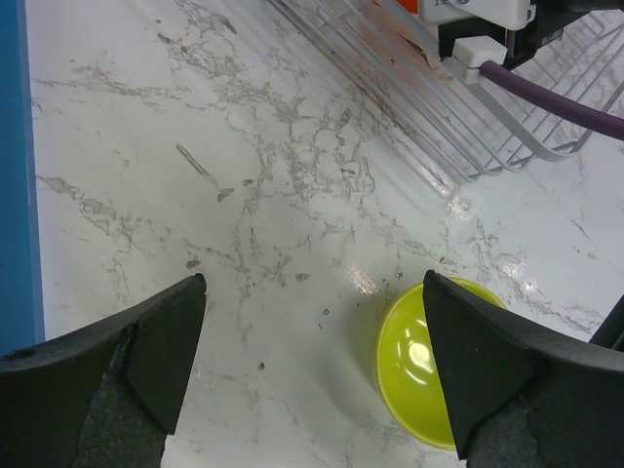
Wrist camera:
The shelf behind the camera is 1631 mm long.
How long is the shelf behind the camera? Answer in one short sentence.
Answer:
The shelf is 1631 mm long.
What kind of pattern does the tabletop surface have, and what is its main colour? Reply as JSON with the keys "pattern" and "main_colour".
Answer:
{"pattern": "marbled", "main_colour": "white"}
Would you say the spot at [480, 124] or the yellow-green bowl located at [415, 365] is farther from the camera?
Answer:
The spot at [480, 124]
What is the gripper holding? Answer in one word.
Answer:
Nothing
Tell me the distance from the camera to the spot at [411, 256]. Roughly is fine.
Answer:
33 cm
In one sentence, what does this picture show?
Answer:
A gripper's two dark fingers are above a pale marbled surface with a round yellow-green object, a wire rack and a blue edge along the left side.
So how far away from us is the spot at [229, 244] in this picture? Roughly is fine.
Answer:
30 cm
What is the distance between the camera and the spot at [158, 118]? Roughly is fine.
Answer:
31 cm
